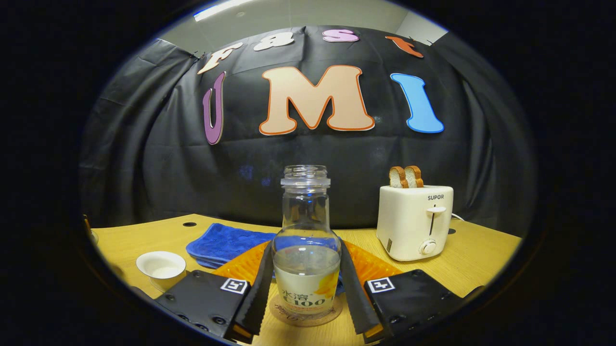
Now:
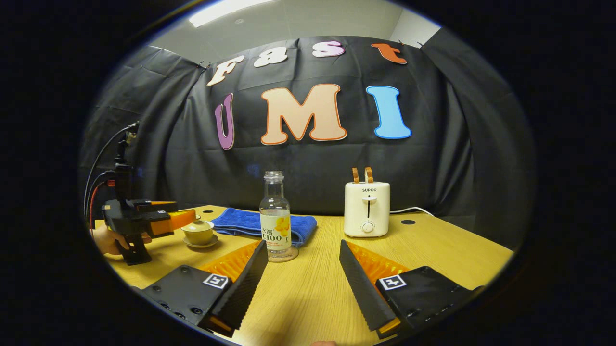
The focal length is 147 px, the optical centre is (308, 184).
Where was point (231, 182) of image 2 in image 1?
[218, 186]
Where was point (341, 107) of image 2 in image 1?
[365, 92]
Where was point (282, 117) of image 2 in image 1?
[289, 99]
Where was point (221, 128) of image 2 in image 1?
[208, 117]
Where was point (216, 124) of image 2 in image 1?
[203, 113]
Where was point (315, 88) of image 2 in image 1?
[332, 68]
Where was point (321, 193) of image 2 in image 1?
[341, 200]
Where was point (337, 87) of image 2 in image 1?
[357, 70]
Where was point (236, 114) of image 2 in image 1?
[228, 98]
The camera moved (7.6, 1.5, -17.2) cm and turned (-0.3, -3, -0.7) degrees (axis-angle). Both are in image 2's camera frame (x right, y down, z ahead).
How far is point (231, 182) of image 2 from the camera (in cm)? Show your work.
Same point in image 1: (218, 186)
Lens distortion: too large to triangulate
Depth ≈ 68.5 cm
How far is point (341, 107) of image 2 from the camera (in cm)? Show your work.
Same point in image 1: (365, 92)
Lens distortion: too large to triangulate
Depth ≈ 51.5 cm
